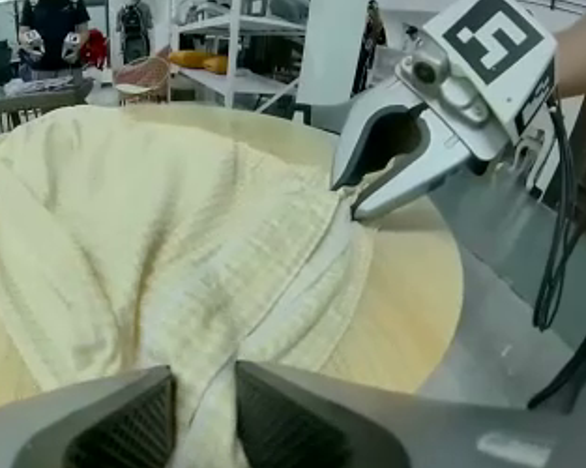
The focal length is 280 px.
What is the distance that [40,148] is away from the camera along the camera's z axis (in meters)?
0.182

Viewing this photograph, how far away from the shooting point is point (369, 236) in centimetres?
22.9

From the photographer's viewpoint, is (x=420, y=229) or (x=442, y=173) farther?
(x=420, y=229)

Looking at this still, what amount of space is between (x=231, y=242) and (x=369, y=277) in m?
0.098

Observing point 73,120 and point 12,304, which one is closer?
point 12,304

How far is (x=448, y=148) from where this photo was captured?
0.693 ft

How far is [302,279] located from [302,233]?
0.039 metres

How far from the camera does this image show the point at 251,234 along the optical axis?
186 millimetres

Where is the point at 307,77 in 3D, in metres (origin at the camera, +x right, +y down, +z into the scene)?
(0.131, -0.938, 1.635)

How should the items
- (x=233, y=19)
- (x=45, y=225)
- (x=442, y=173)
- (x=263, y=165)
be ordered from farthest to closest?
1. (x=233, y=19)
2. (x=263, y=165)
3. (x=442, y=173)
4. (x=45, y=225)

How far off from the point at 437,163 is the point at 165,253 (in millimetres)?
204

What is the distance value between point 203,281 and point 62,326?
0.253ft

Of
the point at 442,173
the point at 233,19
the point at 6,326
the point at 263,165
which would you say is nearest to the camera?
the point at 6,326

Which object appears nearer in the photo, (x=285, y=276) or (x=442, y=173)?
(x=285, y=276)

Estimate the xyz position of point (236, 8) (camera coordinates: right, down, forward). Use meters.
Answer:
(-0.221, -1.227, 1.282)

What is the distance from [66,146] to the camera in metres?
0.198

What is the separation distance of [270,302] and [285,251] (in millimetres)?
41

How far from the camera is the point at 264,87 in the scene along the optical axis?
178.6cm

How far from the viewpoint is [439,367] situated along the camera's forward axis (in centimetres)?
16.3

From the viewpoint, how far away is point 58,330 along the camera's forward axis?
98 mm

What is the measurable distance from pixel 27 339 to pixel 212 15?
2936 millimetres

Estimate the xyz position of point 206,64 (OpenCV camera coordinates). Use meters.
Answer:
(-0.644, -1.443, 2.091)

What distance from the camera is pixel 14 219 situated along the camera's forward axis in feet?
0.431
